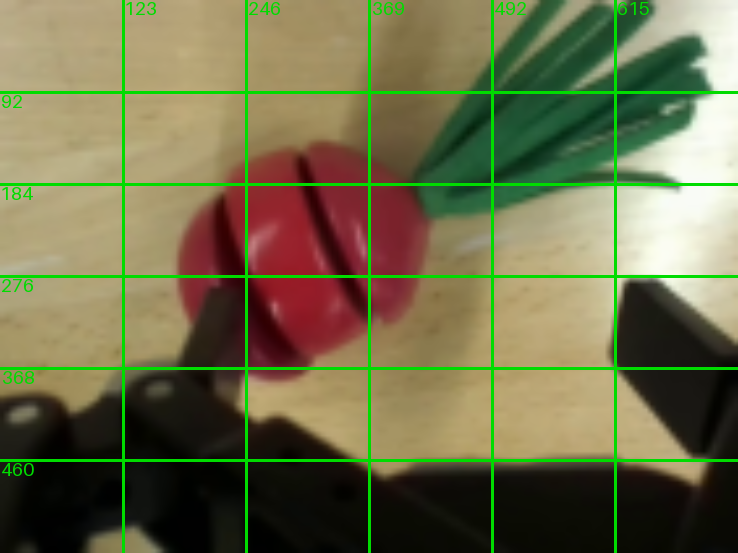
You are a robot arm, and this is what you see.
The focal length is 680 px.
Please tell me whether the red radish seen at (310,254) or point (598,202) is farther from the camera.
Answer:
point (598,202)
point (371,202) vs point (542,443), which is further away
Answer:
point (542,443)
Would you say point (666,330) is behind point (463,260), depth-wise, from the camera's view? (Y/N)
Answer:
N
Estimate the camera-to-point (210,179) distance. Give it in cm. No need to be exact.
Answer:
about 19 cm
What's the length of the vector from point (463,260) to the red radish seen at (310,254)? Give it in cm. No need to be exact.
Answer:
about 6 cm
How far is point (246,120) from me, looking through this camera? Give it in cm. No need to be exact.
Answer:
about 19 cm
